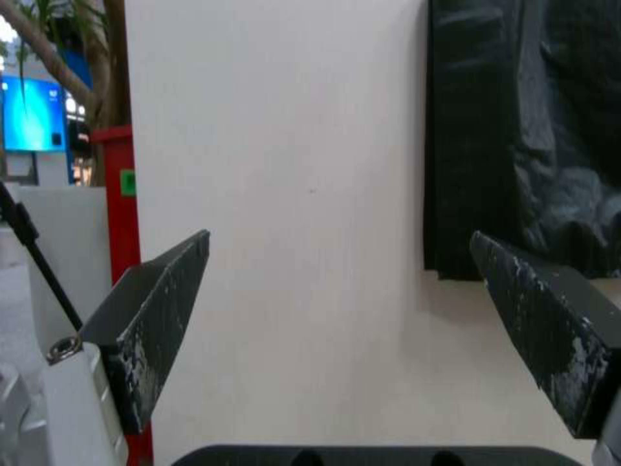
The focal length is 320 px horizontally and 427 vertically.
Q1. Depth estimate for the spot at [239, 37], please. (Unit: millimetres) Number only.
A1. 442

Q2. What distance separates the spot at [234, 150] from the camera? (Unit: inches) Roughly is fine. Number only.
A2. 18

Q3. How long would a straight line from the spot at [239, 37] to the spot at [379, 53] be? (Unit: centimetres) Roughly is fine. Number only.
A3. 20

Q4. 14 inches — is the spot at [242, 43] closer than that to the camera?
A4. no

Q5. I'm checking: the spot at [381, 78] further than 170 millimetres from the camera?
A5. yes

